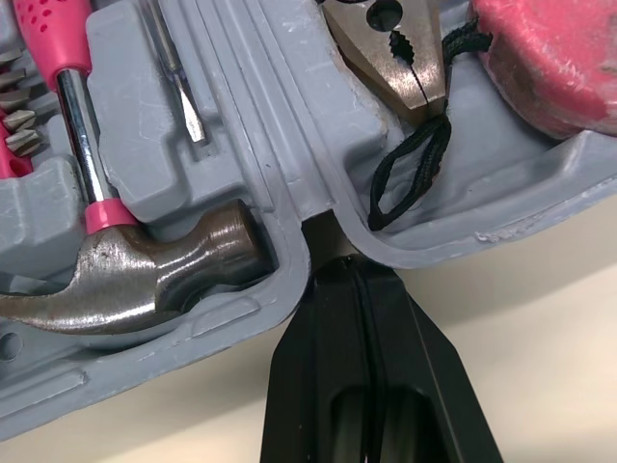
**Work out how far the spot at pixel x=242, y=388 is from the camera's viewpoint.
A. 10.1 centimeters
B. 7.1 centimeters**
A

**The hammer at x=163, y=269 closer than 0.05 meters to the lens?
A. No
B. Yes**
A

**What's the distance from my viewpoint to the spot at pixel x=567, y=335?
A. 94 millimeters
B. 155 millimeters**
A

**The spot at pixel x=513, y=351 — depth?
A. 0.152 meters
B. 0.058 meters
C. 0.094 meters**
C

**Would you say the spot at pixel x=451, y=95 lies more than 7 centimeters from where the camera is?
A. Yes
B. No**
A

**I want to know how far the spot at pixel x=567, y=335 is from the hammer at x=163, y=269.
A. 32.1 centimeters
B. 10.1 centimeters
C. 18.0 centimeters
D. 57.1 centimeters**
B

